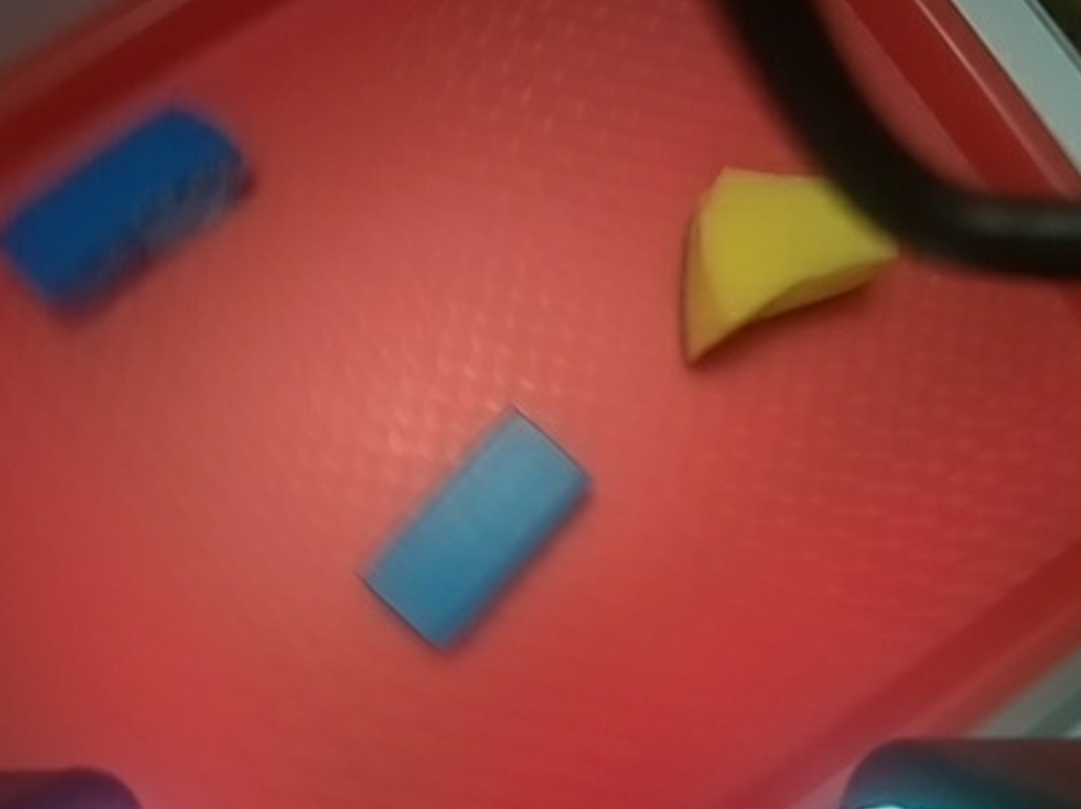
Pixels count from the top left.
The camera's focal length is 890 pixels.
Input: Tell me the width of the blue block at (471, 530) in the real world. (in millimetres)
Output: 31 mm
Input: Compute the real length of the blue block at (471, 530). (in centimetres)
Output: 6.1 cm
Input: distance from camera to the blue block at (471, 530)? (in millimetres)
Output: 235 mm
